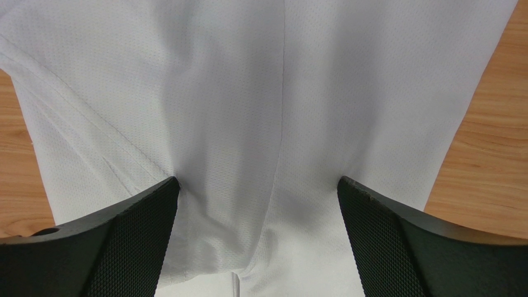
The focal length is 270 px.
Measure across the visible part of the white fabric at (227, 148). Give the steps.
True size ≈ 23.0 cm
Endpoints: (35, 148), (447, 148)
Size in pixels = 447 - 35 = 412 px
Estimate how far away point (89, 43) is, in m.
0.13
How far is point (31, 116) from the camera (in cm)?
14.1
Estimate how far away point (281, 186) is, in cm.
15.2
